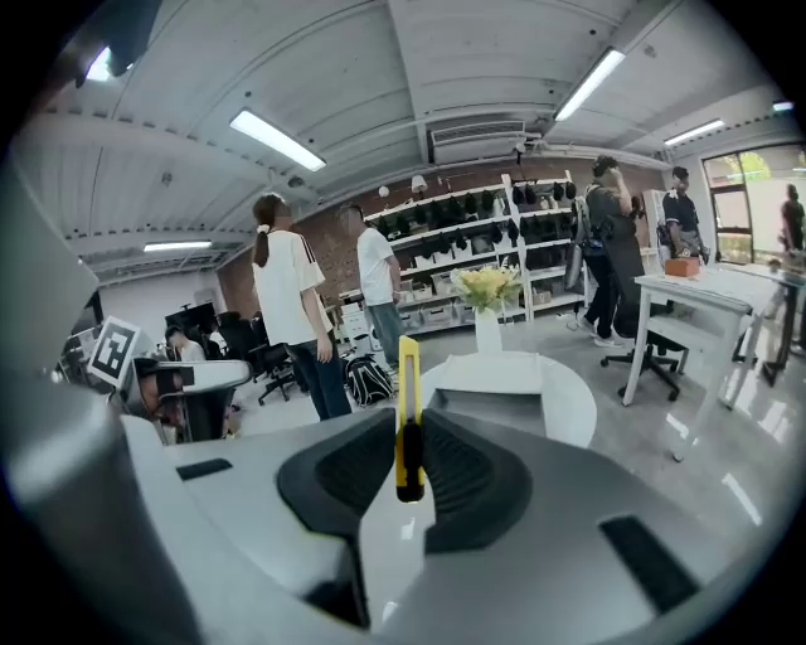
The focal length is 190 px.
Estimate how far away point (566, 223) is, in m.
1.95
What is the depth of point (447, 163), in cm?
243.2
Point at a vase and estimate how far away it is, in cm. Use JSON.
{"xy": [488, 330], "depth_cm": 51.8}
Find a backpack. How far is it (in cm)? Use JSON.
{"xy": [368, 382], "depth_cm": 148.9}
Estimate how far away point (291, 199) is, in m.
2.79
